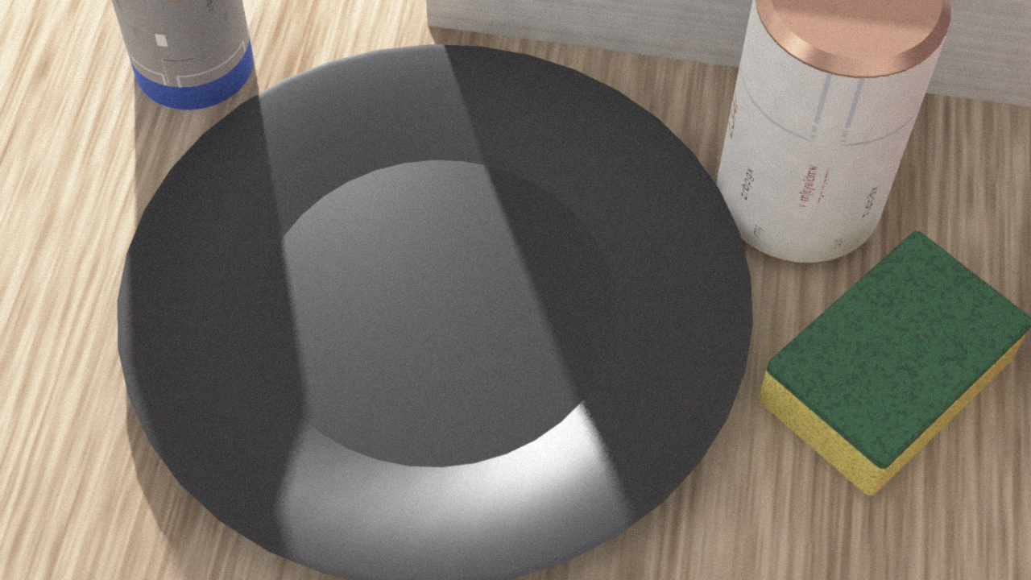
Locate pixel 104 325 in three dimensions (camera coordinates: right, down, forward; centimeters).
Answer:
(-15.6, 1.3, 60.7)

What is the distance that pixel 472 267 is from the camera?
0.618 meters

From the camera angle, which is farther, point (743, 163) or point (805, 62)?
point (743, 163)

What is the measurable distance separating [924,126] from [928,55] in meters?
0.137

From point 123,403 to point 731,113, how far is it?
0.820 ft

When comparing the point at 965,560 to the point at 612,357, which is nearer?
the point at 965,560

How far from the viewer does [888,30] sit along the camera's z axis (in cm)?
52.8

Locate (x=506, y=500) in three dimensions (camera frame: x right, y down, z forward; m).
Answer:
(-0.003, 0.074, 0.559)

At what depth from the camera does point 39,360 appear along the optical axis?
1.964 feet

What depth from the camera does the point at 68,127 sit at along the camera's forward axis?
2.153 ft

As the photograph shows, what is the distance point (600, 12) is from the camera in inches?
26.04

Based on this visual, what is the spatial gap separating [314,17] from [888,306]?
0.276 meters

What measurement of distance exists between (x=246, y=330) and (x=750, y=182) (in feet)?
0.645

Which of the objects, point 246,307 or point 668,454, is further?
point 246,307

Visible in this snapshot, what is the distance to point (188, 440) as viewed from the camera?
56.6 centimetres

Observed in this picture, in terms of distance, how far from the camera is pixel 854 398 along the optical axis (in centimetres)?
56.1

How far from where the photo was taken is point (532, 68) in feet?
2.148

